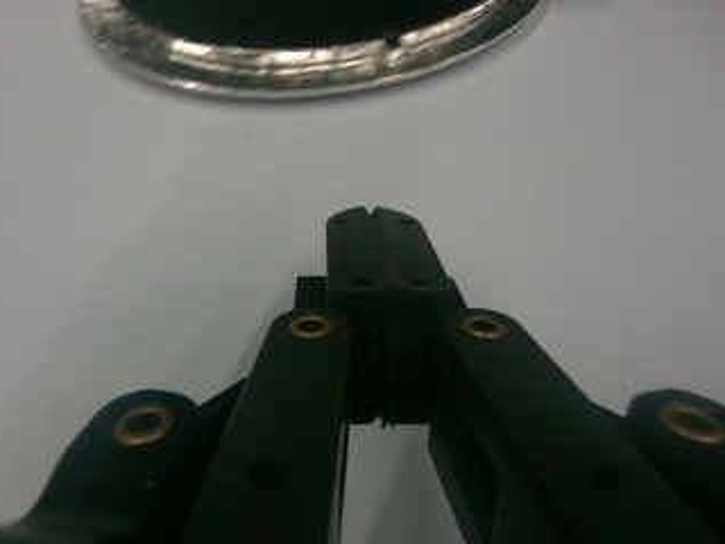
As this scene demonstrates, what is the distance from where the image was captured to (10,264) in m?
0.123

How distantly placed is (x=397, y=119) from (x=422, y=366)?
0.102 meters

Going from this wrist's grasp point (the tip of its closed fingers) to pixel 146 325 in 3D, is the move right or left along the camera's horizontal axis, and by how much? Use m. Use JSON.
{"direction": "left", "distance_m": 0.053}

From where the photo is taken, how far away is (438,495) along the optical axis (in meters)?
0.107

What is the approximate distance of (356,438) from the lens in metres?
0.107

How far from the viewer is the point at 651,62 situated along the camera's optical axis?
0.183 meters

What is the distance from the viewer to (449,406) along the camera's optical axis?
7.6 cm

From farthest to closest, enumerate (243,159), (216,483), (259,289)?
(243,159)
(259,289)
(216,483)

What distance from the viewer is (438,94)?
0.167m

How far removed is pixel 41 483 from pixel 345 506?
2.54 inches

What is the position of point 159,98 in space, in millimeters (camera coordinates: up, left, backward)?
(56, 66, -156)

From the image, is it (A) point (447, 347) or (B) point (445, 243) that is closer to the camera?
(A) point (447, 347)

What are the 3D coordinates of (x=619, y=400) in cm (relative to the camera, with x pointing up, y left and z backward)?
(-3.1, -6.2, -12.1)

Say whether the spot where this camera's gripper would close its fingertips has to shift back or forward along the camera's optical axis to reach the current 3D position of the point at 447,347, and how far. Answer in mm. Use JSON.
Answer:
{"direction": "back", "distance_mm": 35}

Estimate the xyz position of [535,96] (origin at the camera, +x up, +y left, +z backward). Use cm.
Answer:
(6.0, -5.9, -17.0)

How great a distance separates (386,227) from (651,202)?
0.321 feet

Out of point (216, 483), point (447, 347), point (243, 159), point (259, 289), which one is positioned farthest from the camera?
point (243, 159)

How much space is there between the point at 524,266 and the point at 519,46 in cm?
9.4

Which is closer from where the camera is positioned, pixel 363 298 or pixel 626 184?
pixel 363 298

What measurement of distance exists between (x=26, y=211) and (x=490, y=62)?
157mm

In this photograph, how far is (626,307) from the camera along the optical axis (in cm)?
13.3

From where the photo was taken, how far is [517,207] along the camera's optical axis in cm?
14.6

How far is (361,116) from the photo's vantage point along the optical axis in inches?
6.26

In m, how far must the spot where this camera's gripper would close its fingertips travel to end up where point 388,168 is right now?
0.050

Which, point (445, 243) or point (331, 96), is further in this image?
point (331, 96)

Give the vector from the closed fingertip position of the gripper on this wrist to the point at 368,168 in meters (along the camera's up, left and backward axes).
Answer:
(0.027, -0.002, -0.041)

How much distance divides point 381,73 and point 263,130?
0.045 metres
